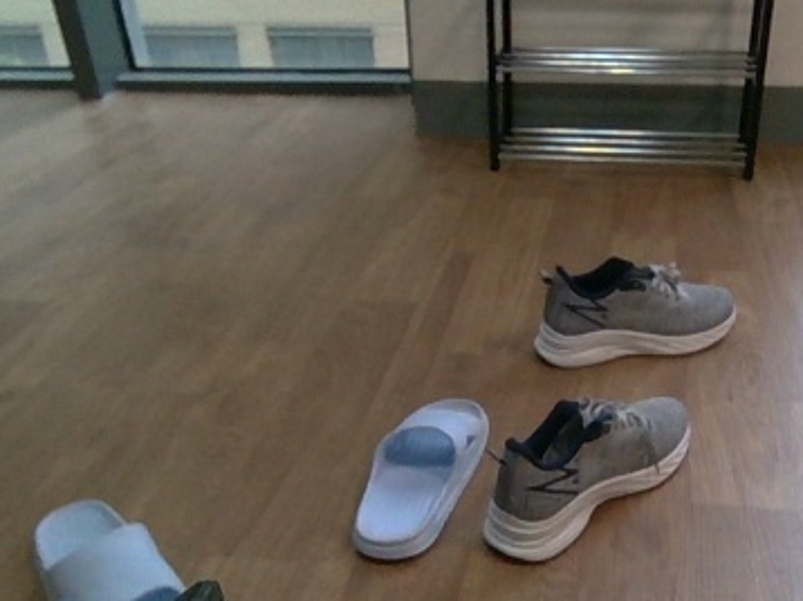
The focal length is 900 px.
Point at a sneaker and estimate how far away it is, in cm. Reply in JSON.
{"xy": [597, 449], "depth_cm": 89.0}
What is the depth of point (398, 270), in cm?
139.7
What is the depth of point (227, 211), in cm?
162.2
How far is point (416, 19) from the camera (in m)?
1.854
